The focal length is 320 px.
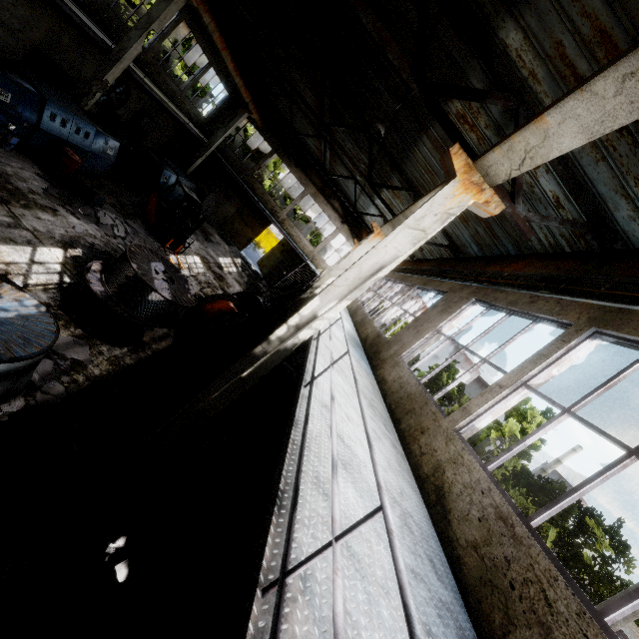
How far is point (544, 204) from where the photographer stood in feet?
22.7

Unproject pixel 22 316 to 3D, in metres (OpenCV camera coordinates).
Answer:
(-4.55, -0.05, 4.89)

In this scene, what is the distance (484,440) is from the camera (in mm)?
28625

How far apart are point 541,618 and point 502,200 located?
5806mm

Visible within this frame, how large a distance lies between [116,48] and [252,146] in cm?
1591

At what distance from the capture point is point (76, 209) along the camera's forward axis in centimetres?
1047

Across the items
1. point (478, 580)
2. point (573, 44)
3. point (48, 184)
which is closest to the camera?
point (478, 580)

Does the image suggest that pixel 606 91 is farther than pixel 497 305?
No

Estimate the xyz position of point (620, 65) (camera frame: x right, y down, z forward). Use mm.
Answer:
(2276, -1921, 2416)

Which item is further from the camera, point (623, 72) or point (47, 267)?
point (47, 267)

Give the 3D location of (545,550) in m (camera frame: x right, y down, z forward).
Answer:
(2.17, 2.21, 3.06)

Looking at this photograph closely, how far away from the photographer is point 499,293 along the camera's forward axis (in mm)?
8031

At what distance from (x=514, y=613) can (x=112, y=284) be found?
28.2ft

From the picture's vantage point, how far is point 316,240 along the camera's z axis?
4912cm

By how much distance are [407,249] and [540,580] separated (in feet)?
13.7

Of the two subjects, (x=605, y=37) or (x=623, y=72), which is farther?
(x=605, y=37)

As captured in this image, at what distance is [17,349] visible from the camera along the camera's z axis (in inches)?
171

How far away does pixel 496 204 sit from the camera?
4.96 metres

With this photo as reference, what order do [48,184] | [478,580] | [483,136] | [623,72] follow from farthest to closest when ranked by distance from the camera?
[48,184], [483,136], [478,580], [623,72]

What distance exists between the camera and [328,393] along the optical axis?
14.1ft

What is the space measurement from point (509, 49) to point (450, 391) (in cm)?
5620

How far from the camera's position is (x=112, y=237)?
11172 mm

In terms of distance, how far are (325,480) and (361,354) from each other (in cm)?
828
